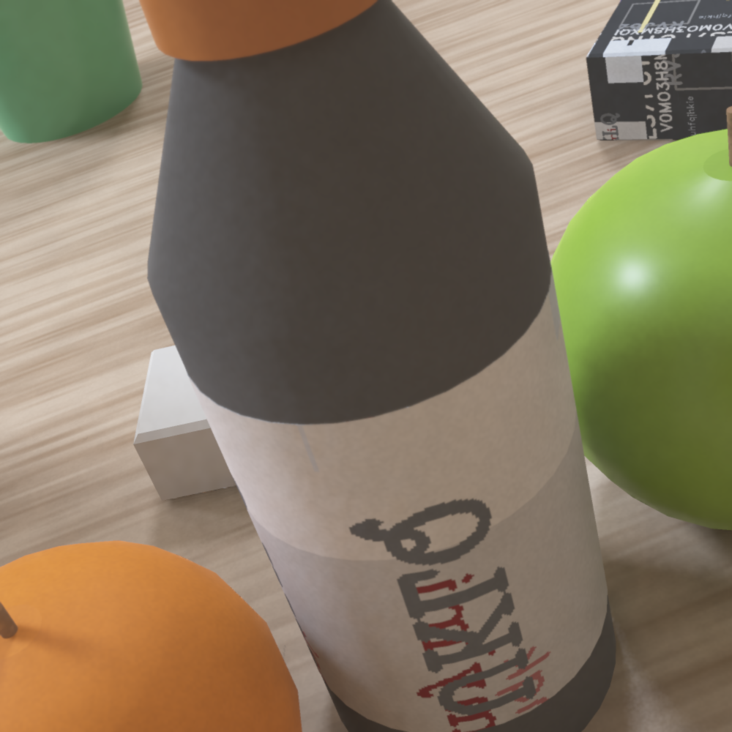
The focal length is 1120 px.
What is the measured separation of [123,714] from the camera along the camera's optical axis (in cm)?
15.0

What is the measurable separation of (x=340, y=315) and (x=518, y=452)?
3.7cm

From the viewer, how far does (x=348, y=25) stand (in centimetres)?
12.7

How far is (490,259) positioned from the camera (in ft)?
0.44

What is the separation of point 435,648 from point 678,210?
8.2 cm

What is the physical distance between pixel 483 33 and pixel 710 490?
29.0 centimetres

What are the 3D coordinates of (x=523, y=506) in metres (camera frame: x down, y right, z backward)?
(0.020, 0.022, -0.158)

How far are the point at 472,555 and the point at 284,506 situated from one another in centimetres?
2.7

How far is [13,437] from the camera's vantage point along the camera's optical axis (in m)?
0.30

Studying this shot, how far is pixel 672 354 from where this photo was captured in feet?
0.59

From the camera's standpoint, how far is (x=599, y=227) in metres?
0.20

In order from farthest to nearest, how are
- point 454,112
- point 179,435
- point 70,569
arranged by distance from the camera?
1. point 179,435
2. point 70,569
3. point 454,112

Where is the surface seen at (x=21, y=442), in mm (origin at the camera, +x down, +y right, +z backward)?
(20, -92, -300)

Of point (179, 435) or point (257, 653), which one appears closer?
point (257, 653)

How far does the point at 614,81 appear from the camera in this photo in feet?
1.09

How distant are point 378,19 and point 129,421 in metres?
0.18

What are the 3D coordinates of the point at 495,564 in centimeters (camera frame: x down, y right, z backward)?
(2.8, 1.8, -16.0)

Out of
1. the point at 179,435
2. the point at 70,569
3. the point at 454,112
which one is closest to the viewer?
the point at 454,112

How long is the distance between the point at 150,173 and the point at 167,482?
0.594 ft

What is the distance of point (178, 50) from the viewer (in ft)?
0.42

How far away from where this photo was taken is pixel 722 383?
0.580 feet

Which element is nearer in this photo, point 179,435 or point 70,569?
point 70,569
